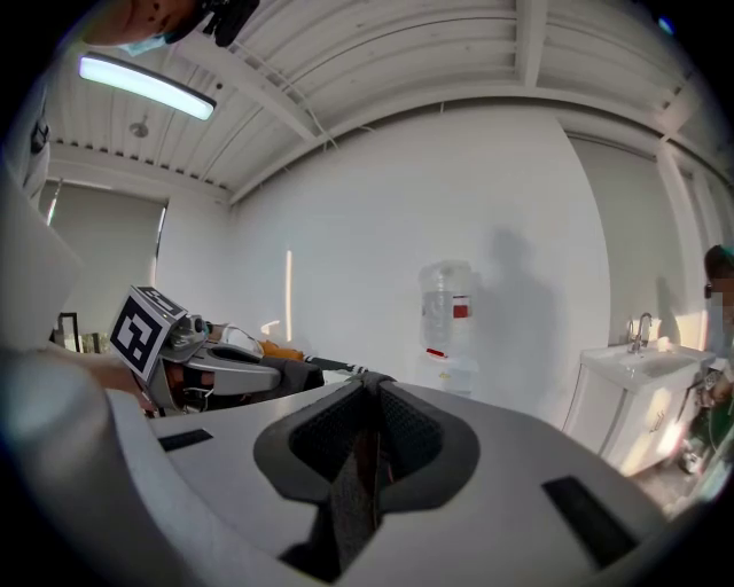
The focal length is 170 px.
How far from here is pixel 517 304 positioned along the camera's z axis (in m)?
0.79

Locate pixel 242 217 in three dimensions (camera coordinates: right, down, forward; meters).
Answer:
(-1.901, -1.138, 2.072)

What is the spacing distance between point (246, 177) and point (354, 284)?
7.603 feet

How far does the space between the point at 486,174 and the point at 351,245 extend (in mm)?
1060

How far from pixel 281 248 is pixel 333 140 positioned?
118.4 cm

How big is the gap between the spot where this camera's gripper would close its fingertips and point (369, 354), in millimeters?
1136

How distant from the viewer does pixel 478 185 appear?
2.889 ft

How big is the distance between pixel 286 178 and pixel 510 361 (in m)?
2.66

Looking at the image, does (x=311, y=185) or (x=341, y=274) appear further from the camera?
(x=311, y=185)

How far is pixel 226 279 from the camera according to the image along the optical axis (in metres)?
2.15

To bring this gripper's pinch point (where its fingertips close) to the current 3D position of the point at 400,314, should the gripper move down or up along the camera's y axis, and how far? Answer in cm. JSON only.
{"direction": "down", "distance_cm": 7.8}

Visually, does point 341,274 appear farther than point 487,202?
Yes

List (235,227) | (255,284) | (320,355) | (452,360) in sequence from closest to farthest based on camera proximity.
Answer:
(452,360)
(320,355)
(255,284)
(235,227)

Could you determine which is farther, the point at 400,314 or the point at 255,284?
the point at 255,284

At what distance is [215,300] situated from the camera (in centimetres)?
199.6

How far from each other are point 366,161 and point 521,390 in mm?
1975

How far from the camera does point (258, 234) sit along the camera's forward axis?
1840 mm

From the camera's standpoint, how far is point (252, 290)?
1834 mm

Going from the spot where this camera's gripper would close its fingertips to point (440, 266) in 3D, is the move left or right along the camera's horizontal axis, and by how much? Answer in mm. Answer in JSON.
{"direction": "right", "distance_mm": 329}

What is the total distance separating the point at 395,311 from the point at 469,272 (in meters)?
0.52

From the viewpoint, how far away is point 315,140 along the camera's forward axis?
1.28m

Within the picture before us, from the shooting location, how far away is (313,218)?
145.0 cm

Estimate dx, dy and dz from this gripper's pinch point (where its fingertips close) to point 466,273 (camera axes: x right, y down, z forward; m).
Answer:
(0.444, -0.150, 0.631)

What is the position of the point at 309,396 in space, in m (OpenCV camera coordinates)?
(-0.033, 0.054, 0.081)

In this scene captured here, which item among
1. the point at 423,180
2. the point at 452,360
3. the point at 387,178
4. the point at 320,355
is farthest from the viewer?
the point at 320,355

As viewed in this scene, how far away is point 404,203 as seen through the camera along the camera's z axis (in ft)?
3.60

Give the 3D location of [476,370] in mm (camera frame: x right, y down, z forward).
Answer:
(444, 325, 632)
